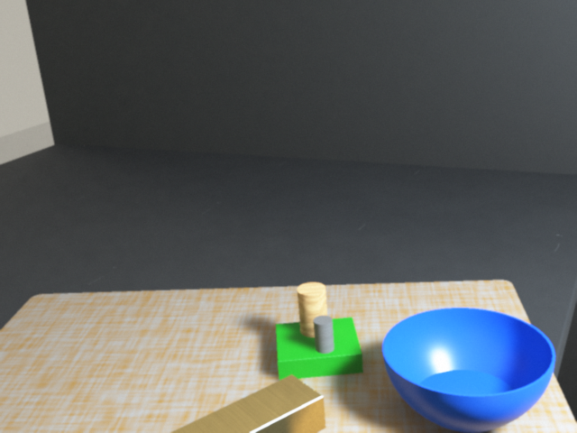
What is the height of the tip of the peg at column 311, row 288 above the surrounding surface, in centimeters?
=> 4.6 cm
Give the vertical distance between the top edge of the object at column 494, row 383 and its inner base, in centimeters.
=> 5.0 cm
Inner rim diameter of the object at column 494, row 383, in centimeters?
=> 13.5 cm
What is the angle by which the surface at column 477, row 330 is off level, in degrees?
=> 71°
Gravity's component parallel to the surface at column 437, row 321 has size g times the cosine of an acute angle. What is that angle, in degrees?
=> 10°
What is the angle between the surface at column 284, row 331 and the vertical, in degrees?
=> 90°
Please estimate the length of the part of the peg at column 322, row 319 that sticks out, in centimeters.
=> 3.1 cm
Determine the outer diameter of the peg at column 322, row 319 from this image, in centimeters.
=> 1.8 cm
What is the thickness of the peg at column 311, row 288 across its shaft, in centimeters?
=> 2.8 cm
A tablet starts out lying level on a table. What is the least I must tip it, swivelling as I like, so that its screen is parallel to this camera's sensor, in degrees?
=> 70°
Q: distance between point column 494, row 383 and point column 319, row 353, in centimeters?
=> 15.9 cm
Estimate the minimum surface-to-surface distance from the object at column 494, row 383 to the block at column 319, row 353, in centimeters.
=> 3.8 cm
